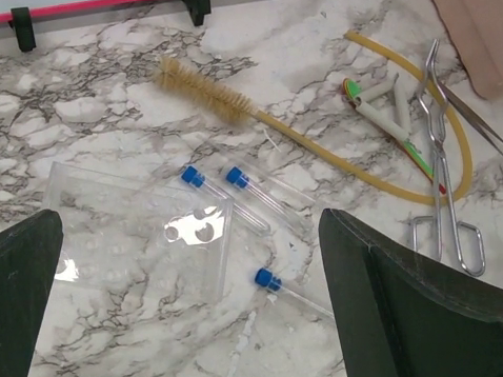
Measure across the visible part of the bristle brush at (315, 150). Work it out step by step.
Physical size: about 26.0 cm
Endpoints: (158, 68), (413, 202)
Size in pixels = sqrt((413 - 158)^2 + (202 - 68)^2) = 288 px
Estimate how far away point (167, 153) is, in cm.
37.4
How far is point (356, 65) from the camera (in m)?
0.457
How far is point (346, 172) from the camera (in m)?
0.414
